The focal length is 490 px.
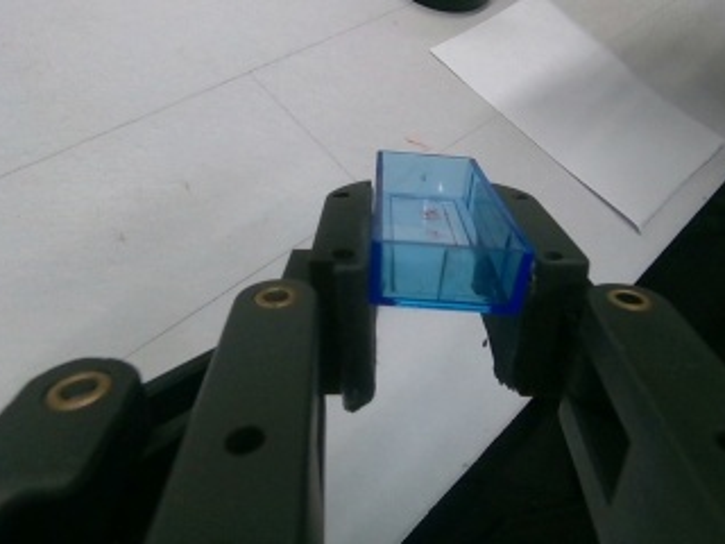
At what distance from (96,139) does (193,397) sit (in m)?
0.18

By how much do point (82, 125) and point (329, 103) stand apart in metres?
0.11

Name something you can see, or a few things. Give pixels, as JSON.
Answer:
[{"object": "clear blue stamp cap", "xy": [445, 232]}]

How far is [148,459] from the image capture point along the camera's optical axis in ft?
0.22

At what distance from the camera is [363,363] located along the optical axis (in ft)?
0.30

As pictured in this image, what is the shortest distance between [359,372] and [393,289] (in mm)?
17

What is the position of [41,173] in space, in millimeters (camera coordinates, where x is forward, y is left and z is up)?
(202, 127, 39)

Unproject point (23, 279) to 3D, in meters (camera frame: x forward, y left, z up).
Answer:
(0.181, 0.120, -0.003)

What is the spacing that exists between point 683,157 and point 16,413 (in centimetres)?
31.3

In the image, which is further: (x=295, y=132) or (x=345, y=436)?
(x=295, y=132)

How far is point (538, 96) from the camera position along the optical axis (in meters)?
0.27

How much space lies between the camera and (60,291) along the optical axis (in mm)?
181

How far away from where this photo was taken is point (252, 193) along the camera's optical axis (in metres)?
0.21

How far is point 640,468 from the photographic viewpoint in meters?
0.06

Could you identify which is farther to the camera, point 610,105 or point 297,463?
point 610,105

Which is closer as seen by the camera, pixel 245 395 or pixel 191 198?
pixel 245 395

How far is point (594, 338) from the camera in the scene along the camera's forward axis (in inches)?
2.99

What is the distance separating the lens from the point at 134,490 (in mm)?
63
